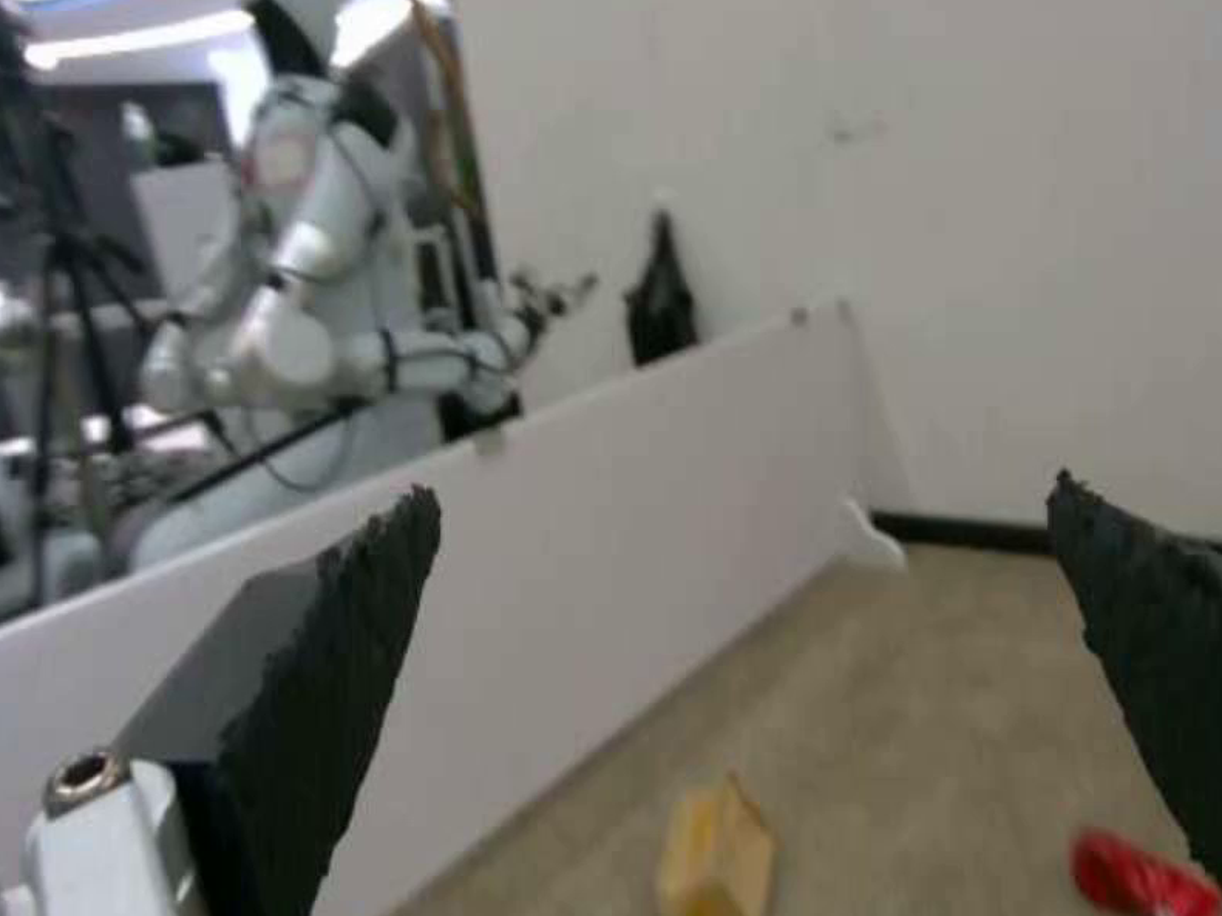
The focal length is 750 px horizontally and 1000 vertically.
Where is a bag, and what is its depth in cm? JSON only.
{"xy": [716, 875], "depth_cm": 79.0}
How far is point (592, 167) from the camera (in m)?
2.009
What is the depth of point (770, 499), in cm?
139.4
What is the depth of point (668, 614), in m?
1.227
